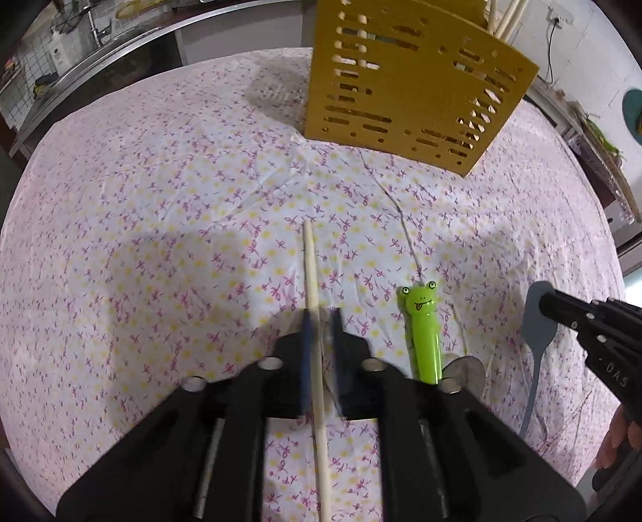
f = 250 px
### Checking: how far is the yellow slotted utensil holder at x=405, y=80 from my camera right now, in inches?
5.0 in

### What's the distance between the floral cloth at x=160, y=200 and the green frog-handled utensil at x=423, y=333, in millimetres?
194 mm

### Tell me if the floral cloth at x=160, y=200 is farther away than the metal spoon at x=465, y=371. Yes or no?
yes

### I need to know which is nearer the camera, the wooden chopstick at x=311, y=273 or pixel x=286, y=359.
pixel x=286, y=359

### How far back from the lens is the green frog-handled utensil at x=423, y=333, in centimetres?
12.7 cm

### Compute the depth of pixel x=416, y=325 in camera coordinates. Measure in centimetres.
13.1 cm

